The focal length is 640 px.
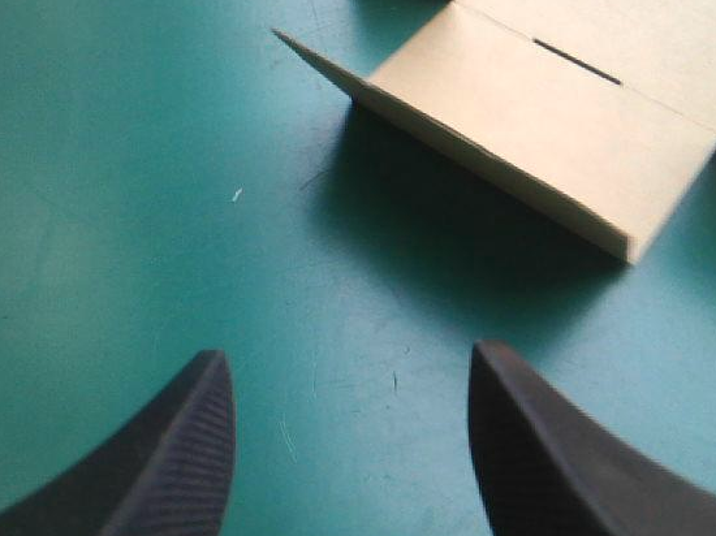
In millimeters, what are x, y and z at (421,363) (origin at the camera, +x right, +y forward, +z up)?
(29, 302, -44)

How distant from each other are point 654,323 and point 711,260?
0.159 ft

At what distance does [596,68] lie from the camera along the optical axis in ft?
1.26

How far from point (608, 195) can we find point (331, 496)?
8.13 inches

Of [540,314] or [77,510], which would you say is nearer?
[77,510]

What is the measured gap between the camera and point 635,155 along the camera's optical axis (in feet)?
1.16

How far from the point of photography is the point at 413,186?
0.35m

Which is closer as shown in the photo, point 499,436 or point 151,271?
point 499,436

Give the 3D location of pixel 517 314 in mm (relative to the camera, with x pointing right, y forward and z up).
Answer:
(76, 313, -22)

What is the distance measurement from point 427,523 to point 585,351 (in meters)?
0.11

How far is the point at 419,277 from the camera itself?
32.1cm

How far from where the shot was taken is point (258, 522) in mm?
272

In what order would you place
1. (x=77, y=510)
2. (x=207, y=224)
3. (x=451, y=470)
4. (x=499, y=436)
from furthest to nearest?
(x=207, y=224), (x=451, y=470), (x=499, y=436), (x=77, y=510)

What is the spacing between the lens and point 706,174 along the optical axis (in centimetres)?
34.9

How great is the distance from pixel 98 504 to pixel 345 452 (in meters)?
0.22

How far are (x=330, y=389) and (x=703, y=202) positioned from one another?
21.7cm

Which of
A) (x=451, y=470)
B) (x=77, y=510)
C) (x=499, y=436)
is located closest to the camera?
(x=77, y=510)

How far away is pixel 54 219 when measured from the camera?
338 mm

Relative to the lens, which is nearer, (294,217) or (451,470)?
(451,470)

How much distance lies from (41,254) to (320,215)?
0.473 feet

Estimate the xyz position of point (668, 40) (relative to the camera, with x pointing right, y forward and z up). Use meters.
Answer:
(0.190, 0.393, 0.139)

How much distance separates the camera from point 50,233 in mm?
334

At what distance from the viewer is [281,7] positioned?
410 millimetres
